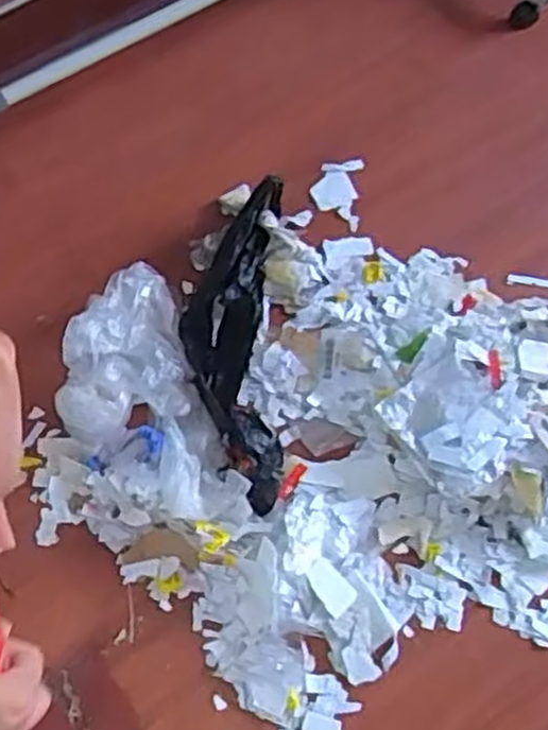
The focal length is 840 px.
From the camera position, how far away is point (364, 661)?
3.895ft

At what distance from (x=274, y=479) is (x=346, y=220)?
50.1 cm

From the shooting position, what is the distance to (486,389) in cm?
135.1

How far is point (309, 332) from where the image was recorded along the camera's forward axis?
1.402 meters

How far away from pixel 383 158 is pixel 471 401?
570 mm

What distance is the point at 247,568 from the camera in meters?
1.181

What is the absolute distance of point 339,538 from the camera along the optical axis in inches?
49.32

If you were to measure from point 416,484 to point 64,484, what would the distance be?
0.535 metres

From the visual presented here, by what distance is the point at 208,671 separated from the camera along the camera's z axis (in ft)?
3.782

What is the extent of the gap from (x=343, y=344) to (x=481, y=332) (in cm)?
21.9

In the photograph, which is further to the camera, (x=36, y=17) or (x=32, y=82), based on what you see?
(x=36, y=17)

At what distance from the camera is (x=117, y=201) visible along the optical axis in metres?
1.474

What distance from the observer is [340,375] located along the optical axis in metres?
1.372

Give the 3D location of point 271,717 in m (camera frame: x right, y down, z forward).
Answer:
(-0.006, 0.486, 1.143)

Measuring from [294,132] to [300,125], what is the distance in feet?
0.060

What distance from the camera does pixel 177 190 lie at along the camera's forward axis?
1.491 metres

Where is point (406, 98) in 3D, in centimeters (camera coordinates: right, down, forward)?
(24.4, -50.8, 169.4)

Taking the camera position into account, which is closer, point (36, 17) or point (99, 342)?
point (99, 342)

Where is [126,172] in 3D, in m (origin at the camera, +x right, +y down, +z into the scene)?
(-0.263, -0.338, 1.484)

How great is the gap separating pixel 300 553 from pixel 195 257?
528mm
